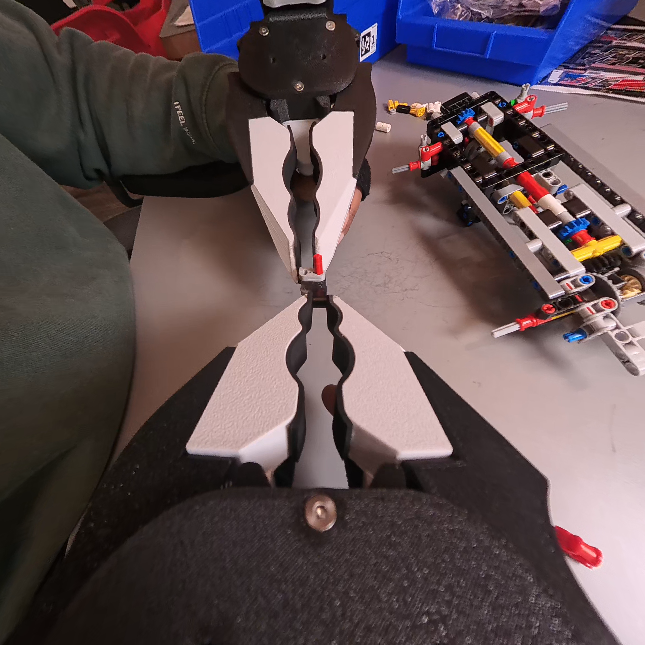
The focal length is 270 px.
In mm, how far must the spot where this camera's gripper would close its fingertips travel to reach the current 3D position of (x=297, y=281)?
25

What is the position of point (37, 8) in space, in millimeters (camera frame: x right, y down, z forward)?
(-777, -856, 738)

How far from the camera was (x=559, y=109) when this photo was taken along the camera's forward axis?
0.677ft

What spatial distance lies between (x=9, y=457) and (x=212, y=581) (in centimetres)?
17.0

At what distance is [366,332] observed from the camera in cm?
10.3

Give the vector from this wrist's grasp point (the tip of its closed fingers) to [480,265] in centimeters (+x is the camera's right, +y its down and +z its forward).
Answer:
(12.3, -2.9, 5.7)

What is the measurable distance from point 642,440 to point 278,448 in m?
0.195

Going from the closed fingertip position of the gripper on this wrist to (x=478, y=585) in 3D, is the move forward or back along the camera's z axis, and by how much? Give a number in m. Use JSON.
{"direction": "back", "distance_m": 0.111}

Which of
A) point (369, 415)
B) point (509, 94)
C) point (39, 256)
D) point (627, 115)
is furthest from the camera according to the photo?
point (509, 94)

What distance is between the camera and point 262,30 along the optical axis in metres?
0.163

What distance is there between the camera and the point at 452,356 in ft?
0.584

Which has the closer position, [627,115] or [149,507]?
[149,507]

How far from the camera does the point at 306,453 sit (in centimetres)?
16.2

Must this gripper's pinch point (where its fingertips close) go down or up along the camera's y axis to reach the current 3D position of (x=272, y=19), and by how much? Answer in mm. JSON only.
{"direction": "up", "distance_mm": 168}

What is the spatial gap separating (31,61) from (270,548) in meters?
0.397

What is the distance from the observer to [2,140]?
19.6cm

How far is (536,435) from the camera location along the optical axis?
14.9 cm

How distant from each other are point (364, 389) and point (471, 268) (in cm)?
17.7

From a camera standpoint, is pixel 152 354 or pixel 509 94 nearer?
pixel 152 354

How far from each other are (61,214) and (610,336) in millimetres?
385

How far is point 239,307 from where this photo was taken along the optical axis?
0.731ft

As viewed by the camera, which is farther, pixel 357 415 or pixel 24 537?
pixel 24 537

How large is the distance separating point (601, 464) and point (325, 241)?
188 millimetres

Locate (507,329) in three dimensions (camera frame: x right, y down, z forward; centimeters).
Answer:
(10.9, 0.4, 15.9)

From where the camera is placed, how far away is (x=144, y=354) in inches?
8.41

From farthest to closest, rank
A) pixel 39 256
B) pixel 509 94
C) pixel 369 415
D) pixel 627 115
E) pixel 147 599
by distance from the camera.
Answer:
pixel 509 94, pixel 627 115, pixel 39 256, pixel 369 415, pixel 147 599

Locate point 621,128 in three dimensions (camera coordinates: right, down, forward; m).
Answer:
(0.293, -0.190, 0.265)
